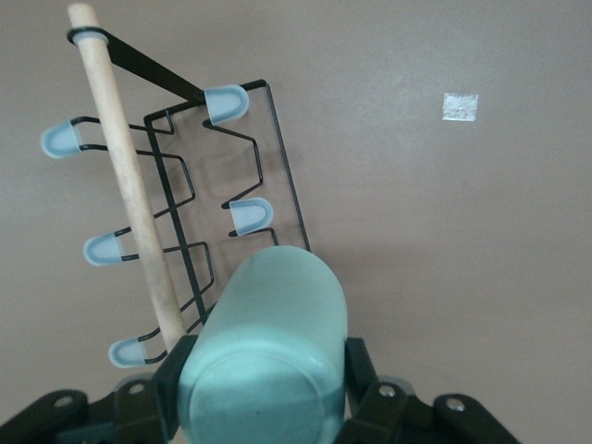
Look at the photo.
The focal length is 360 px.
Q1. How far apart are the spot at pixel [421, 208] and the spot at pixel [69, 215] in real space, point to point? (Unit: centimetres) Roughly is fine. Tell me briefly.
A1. The spot at pixel [421, 208] and the spot at pixel [69, 215] are 38 centimeters apart.

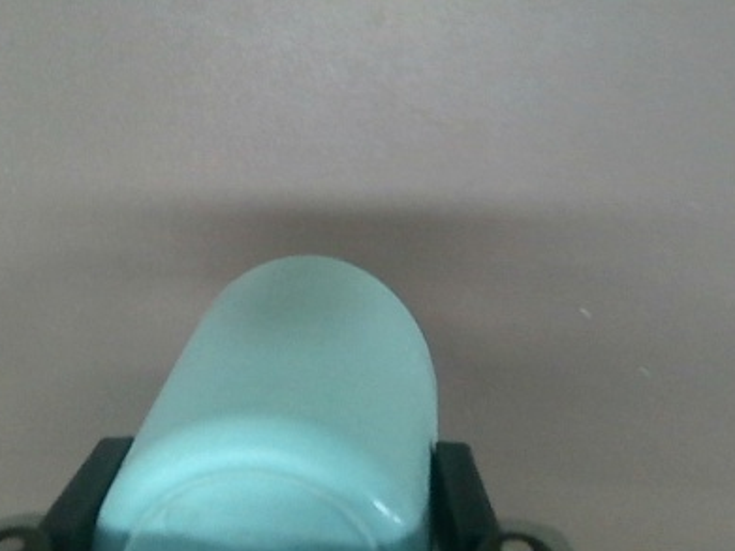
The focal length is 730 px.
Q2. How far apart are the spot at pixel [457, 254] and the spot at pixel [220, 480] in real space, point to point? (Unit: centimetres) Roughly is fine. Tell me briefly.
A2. The spot at pixel [457, 254] and the spot at pixel [220, 480] are 17 centimeters apart.

